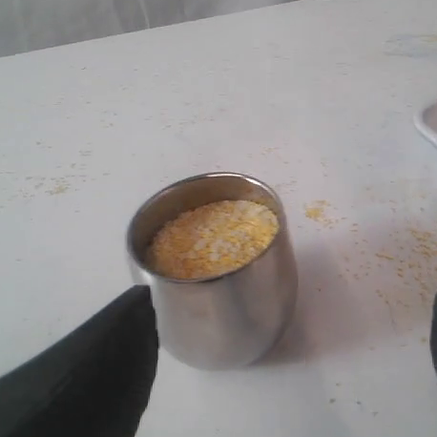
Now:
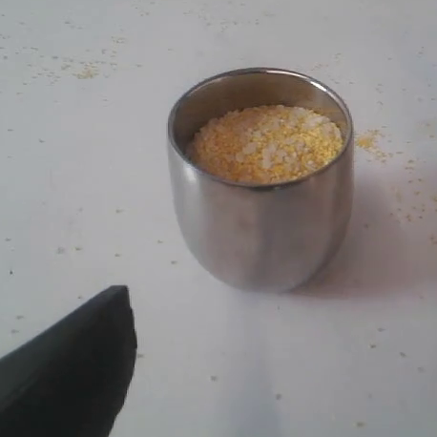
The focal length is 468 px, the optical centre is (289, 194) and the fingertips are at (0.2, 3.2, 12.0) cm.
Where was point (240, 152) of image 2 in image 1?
[191, 249]
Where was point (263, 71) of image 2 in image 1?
[207, 176]
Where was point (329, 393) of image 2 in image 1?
out of view
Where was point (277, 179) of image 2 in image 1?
[224, 269]
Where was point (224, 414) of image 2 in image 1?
out of view
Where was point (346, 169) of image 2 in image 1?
[284, 248]
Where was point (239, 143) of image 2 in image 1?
[190, 241]
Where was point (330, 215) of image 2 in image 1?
[276, 291]
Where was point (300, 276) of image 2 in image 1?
[258, 349]
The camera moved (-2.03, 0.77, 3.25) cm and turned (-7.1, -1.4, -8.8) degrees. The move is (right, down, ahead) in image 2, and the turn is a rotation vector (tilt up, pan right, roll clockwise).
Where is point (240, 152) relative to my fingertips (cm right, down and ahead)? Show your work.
Match in image 1: (191, 249)
Lens distortion: small
Corrected for the turn = (191, 249) rotated by (7.1, 1.4, 8.8) degrees = (201, 176)
Disparity in x = 201 − 240 = -39 px
Pixels from centre = 201 − 289 = -88 px
Depth = (focal length × move right − pixels from centre × move ahead) ÷ disparity = (468 × (-2.03) − (-88) × 3.25) ÷ (-39) = (-950.04 − (-286)) ÷ (-39) = -664.04 ÷ (-39) = 17.0 cm
Right of the camera = (x − centre x) × depth ÷ focal length = (240 − 289) × 17.0 ÷ 468 = -1.8 cm
Down from the camera = (y − centre y) × depth ÷ focal length = (152 − 194) × 17.0 ÷ 468 = -1.5 cm
From the fingertips = (right, down, depth) − fingertips = (-1.8, -1.5, 17.0) − (0.2, 3.2, 12.0) = (-2.0, -4.7, 5.0) cm
Would closing now pinch that exact spot? no
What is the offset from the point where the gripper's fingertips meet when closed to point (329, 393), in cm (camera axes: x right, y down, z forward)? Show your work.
Match in image 1: out of view, so can't triangulate
Depth by eye ≈ 17.8 cm
Right of the camera = (x − centre x) × depth ÷ focal length = (329 − 289) × 17.8 ÷ 468 = 1.5 cm
Down from the camera = (y − centre y) × depth ÷ focal length = (393 − 194) × 17.8 ÷ 468 = 7.6 cm
From the fingertips = (right, down, depth) − fingertips = (1.5, 7.6, 17.8) − (0.2, 3.2, 12.0) = (1.3, 4.4, 5.8) cm
Would closing now pinch that exact spot? no
